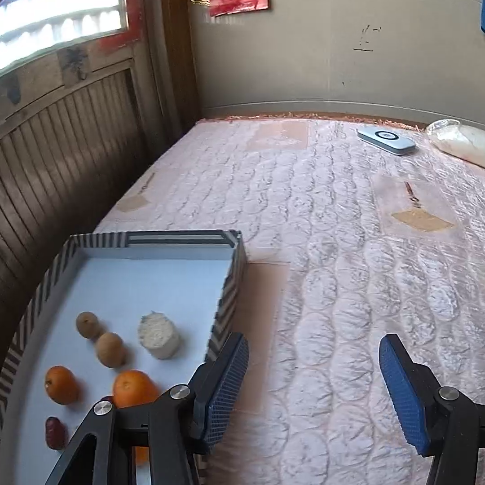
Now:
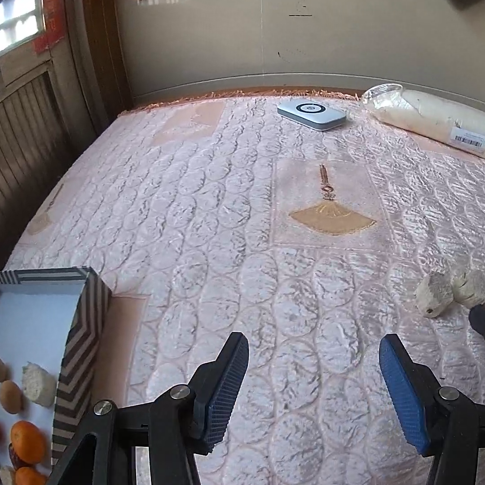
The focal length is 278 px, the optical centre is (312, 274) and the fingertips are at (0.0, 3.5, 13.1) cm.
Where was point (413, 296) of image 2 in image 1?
out of view
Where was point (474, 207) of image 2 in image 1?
out of view
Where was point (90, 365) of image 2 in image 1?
[232, 314]
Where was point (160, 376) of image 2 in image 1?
[308, 323]
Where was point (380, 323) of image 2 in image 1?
[467, 290]
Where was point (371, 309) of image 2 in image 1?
[461, 281]
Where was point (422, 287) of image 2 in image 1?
out of view
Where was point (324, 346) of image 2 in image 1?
[434, 303]
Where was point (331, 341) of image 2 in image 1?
[438, 299]
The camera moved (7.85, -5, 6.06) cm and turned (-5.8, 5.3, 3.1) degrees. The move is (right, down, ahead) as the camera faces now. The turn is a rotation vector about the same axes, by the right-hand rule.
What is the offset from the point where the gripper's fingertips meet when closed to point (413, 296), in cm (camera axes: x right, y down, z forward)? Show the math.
In image 1: out of view, so can't triangulate
Depth ≈ 20.1 cm
Right of the camera ≈ 7.7 cm
Down from the camera ≈ 1.7 cm
Offset = (right, down, depth) − fingertips = (7.7, 1.7, 20.1) − (0.0, 3.5, 13.1) = (7.7, -1.8, 7.0) cm
If I closed now, would that point be between the fingertips? no
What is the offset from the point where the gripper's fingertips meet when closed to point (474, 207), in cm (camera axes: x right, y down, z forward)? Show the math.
In image 1: out of view, so can't triangulate
Depth ≈ 26.6 cm
Right of the camera ≈ 18.2 cm
Down from the camera ≈ -7.5 cm
Offset = (right, down, depth) − fingertips = (18.2, -7.5, 26.6) − (0.0, 3.5, 13.1) = (18.2, -11.0, 13.5) cm
If I closed now, would that point be between the fingertips? no
